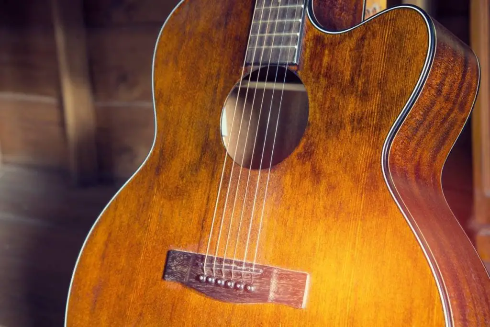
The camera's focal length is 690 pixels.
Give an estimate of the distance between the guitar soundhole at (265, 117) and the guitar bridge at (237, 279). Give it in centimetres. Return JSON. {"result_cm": 22.3}
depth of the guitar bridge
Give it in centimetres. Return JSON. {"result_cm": 64.0}
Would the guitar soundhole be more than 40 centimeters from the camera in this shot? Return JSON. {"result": true}
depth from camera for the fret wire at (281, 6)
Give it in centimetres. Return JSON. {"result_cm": 67.5}
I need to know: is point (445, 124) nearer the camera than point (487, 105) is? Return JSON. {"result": true}
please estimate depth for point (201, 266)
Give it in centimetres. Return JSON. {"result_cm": 65.8}
